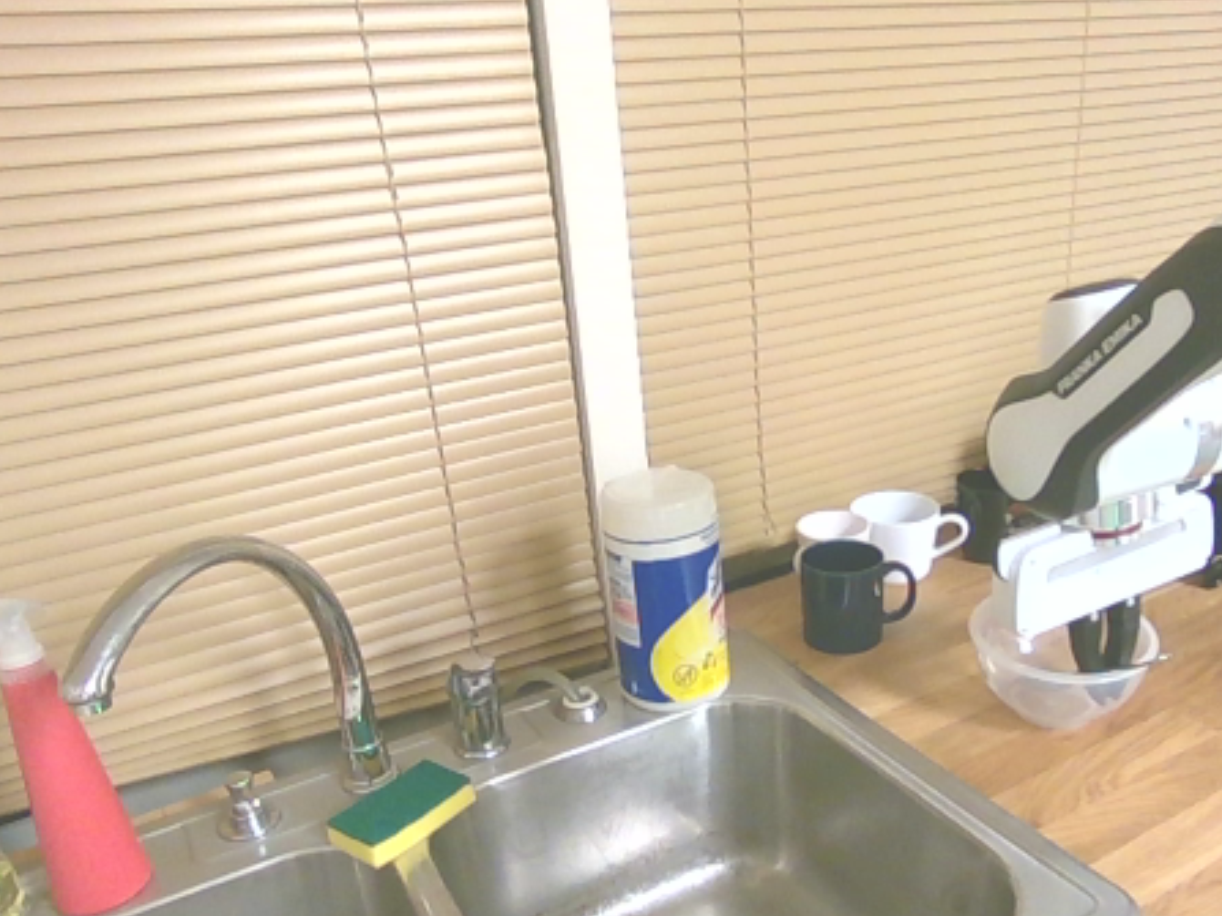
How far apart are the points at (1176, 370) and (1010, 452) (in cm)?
14.2
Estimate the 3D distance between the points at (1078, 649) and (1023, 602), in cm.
10.3
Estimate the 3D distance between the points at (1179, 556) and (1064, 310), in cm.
24.2
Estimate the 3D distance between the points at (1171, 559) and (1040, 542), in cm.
13.5
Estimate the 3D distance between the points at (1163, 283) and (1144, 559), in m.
0.35
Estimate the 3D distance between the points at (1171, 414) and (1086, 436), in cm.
8.0
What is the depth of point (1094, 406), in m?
0.64
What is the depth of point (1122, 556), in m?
0.85
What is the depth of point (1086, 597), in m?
0.85
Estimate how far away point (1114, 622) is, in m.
0.89
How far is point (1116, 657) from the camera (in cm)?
90.4
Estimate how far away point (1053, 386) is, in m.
0.66
